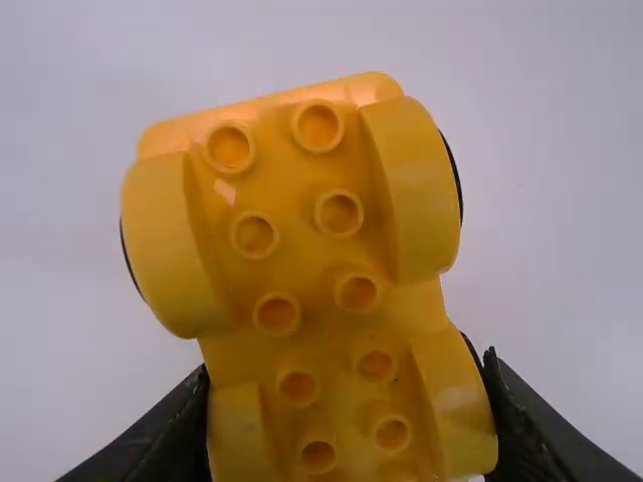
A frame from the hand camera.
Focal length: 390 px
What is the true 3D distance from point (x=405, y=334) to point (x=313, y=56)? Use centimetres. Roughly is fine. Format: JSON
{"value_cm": 16}
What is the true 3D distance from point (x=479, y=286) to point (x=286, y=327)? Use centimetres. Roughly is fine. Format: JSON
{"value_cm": 14}
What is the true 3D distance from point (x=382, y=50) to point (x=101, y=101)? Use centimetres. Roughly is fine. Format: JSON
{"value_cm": 15}
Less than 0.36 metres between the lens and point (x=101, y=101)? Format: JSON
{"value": true}
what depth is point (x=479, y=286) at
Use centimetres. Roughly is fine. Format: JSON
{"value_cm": 19}
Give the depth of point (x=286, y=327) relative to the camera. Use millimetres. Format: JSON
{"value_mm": 75}
